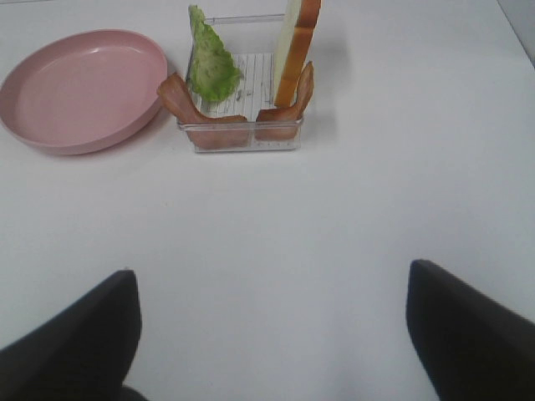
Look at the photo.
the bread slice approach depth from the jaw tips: 12.8 inches
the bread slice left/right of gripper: right
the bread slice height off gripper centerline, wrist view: 3.2 inches up
